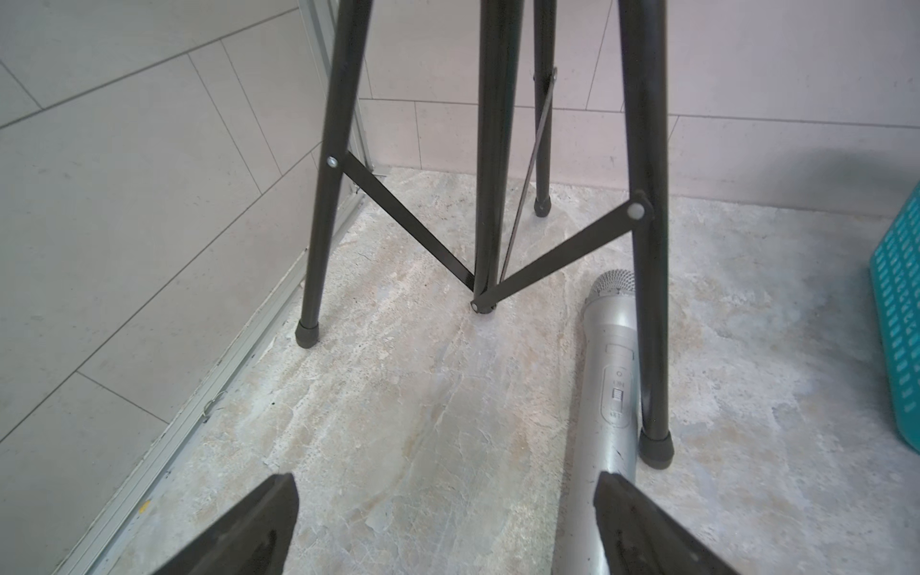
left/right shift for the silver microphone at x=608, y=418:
9 centimeters right
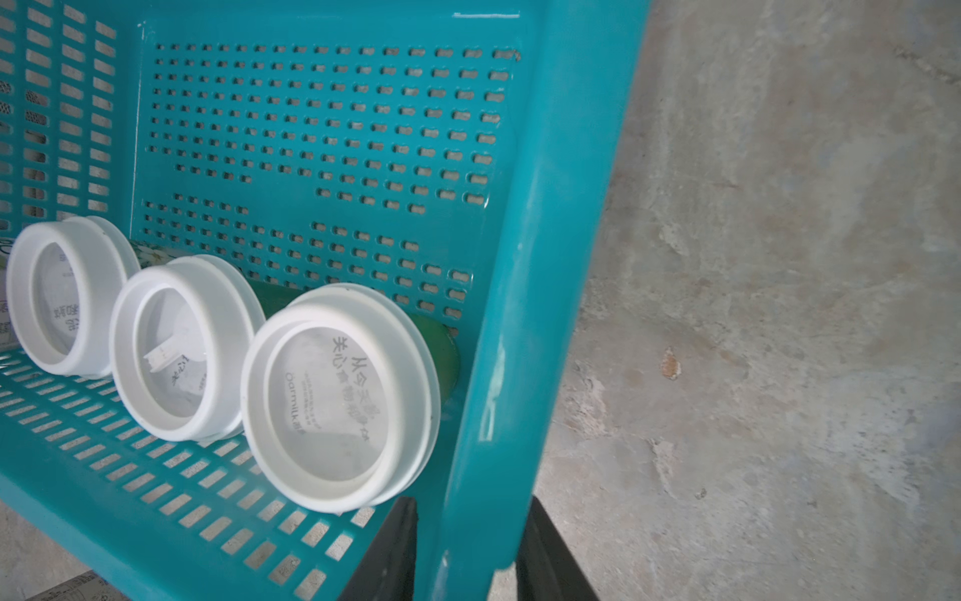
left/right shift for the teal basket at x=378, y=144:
5 centimeters left
